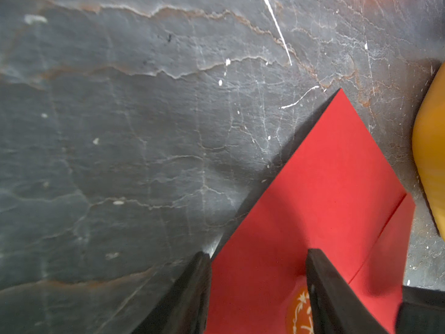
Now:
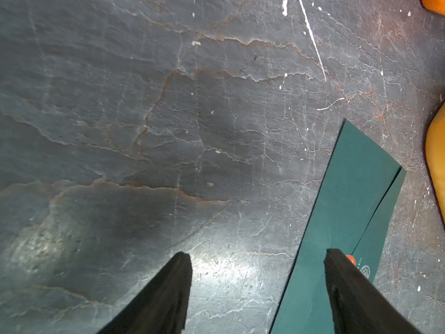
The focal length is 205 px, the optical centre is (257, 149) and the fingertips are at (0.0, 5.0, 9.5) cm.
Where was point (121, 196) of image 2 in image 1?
out of view
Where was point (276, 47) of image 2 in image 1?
[206, 19]
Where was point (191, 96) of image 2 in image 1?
[43, 119]
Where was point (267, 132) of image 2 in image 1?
[205, 155]
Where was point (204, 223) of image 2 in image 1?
[110, 315]
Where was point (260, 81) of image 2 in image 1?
[184, 77]
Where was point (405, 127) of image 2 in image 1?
[393, 111]
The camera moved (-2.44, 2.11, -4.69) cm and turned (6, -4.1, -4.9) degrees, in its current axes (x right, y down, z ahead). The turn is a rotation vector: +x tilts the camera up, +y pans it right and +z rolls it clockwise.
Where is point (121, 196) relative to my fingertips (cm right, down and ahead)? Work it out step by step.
Same point in image 1: out of view, so can't triangulate
Depth by eye ~ 10.3 cm
Right of the camera = (x - centre x) * depth / focal length = (121 - 257) * 10.3 / 205 = -6.8 cm
Down from the camera = (y - centre y) * depth / focal length = (196 - 149) * 10.3 / 205 = 2.4 cm
From the fingertips = (right, down, depth) - fingertips = (-6.8, 2.4, 10.3) - (0.0, 5.0, 9.5) = (-6.8, -2.6, 0.8) cm
Is that point where the fingertips would close? no
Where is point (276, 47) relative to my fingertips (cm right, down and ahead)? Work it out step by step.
Same point in image 1: (206, 19)
Lens distortion: small
With the camera's turn undone = (206, 19) rotated by (-6, 4.1, 4.9) degrees = (233, 46)
Shift in x = 233 - 276 = -43 px
Pixels from centre = 233 - 257 = -24 px
Depth = (focal length * move right - pixels from centre * move ahead) / shift = (205 * (-2.44) - (-24) * (-4.69)) / (-43) = (-500.2 - 112.56) / (-43) = -612.76 / (-43) = 14.3 cm
Right of the camera ~ 1.3 cm
Down from the camera ~ -6.6 cm
From the fingertips = (right, down, depth) - fingertips = (1.3, -6.6, 14.3) - (0.0, 5.0, 9.5) = (1.3, -11.6, 4.8) cm
Is that point where the fingertips would close? no
